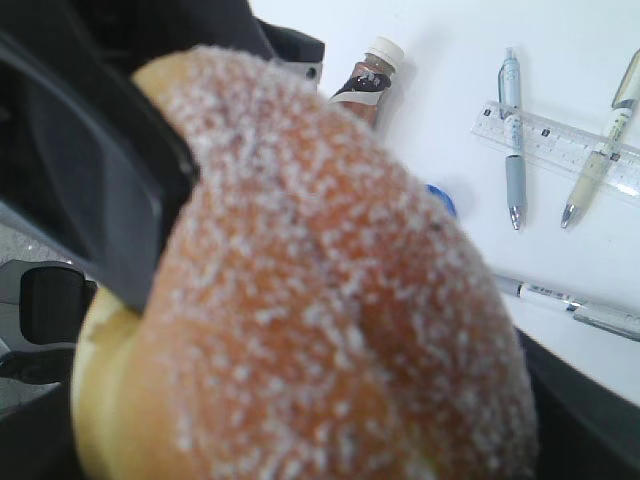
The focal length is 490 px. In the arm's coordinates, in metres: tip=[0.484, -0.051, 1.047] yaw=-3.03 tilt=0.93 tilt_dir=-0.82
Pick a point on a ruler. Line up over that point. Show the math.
Ruler: at (558, 147)
Where the gripper would land: (564, 344)
Error right in the picture ≈ 0.014 m
Error up in the picture ≈ 0.137 m
Picture right, in the arm's axes = (cos(yaw), sin(yaw)) = (cos(-3.03), sin(-3.03)) = (-0.994, -0.111)
Picture up, in the arm's axes = (-sin(yaw), cos(yaw)) = (0.111, -0.994)
Move = error right × picture right + error up × picture up = 0.014 × (-0.994, -0.111) + 0.137 × (0.111, -0.994) = (0.001, -0.138) m
Target = tip + move = (0.484, -0.051) + (0.001, -0.138) = (0.485, -0.189) m
Distance to move = √(0.001² + (-0.138)²) = 0.138 m
Lined up to begin with (within 0.02 m)? 0.138 ≥ 0.02, so no
